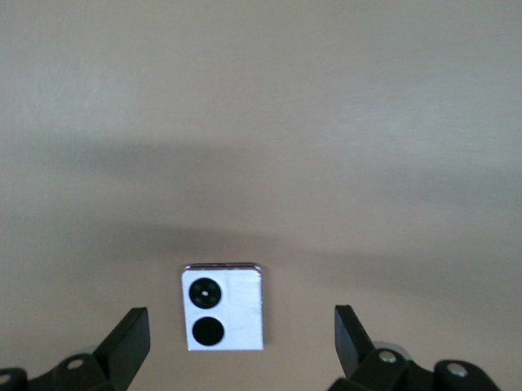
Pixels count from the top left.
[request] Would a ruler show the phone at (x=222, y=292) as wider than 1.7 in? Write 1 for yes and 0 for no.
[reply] 1
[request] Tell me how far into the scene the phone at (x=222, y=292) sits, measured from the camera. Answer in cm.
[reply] 29.2
